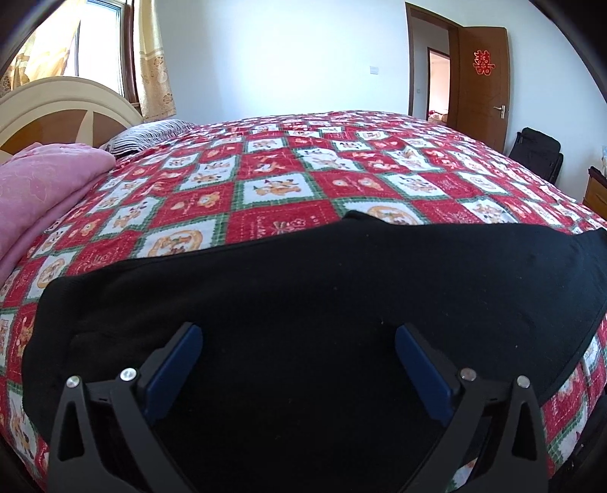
Depth estimate for pixel (212, 350), please. Give it in millimeters. Use a full sentence.
Pixel (212, 350) appears at a camera distance of 101 millimetres.

please estimate depth for pixel (230, 78)
Give it in millimeters. Use a full sentence.
Looking through the camera, pixel (230, 78) is about 1643 millimetres away.

From this vantage point, how far off is pixel (221, 425)? Give it in millimeters. Use a full sentence.
The z-distance from the camera to pixel (221, 425) is 79 millimetres.

Does pixel (201, 403) or pixel (125, 275) sit farther from the camera? Use a full sentence.
Of pixel (201, 403) and pixel (125, 275), the more remote from the camera is pixel (125, 275).

Depth reading at pixel (172, 375)? Give it in millimeters. Use a full sentence.
Pixel (172, 375) has a depth from the camera of 72 millimetres.

Depth estimate for pixel (242, 411), please. Give it in millimeters. Use a full sentence.
From where the picture was taken, pixel (242, 411) is about 84 millimetres away.

